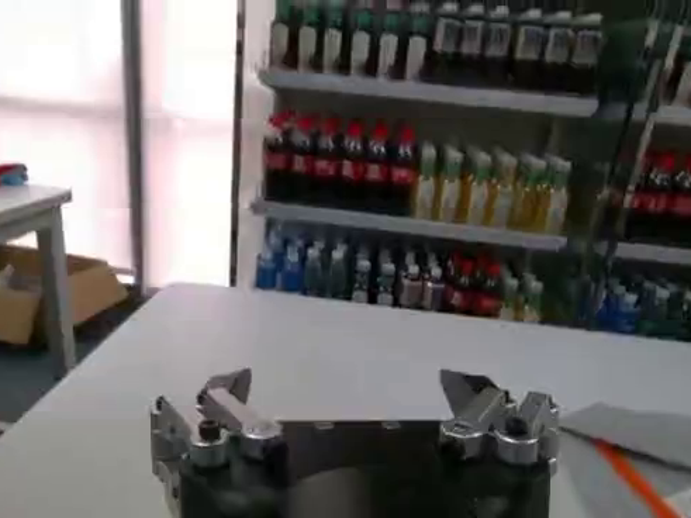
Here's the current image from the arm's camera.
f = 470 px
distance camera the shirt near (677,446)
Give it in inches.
15.1
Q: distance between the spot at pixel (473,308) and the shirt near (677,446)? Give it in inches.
39.6
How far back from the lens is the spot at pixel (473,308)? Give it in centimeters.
138.3
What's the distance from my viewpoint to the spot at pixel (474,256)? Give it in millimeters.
1430
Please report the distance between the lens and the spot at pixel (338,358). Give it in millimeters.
458
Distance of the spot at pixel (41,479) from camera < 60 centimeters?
Yes.
